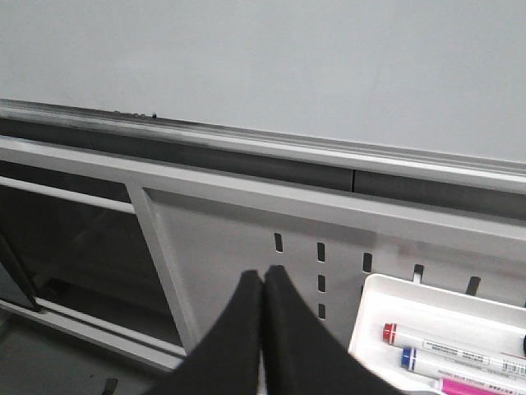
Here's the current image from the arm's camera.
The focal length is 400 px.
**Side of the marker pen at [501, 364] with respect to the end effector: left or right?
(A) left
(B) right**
B

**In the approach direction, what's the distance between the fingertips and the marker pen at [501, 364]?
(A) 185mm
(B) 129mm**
B

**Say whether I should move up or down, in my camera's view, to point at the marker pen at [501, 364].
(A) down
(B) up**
A

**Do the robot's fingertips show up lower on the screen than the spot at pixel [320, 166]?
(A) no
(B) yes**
B

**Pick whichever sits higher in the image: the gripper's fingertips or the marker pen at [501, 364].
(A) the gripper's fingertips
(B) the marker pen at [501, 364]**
A

